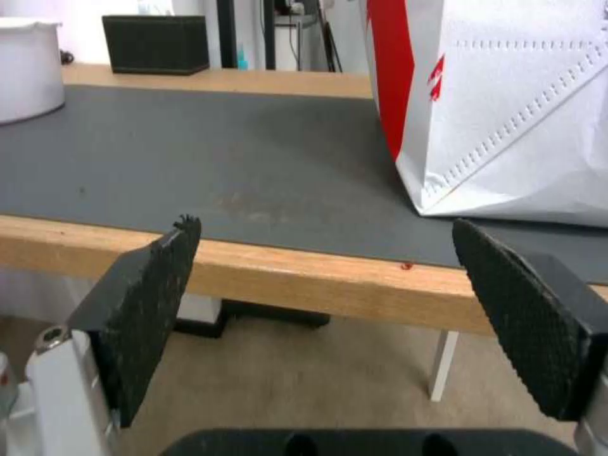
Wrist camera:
Of point (x=103, y=41) and point (x=35, y=228), which lies nearer to the camera?
point (x=35, y=228)
Which one's further back, point (x=463, y=113) or point (x=163, y=207)?
point (x=163, y=207)
Estimate the real-world distance between point (x=431, y=78) and point (x=103, y=41). (in inches) Round it.
38
From where this photo was taken, how far away is point (x=593, y=348)? (in inches) Round it.
3
Can you tell how far point (x=408, y=295) is from the camera? (in inches) Round it.
8
Estimate the distance between the camera and point (x=431, y=78). (in inches) Round it.
9
How far are point (x=463, y=113) and point (x=35, y=228) from each other? (in inches) Round it.
14
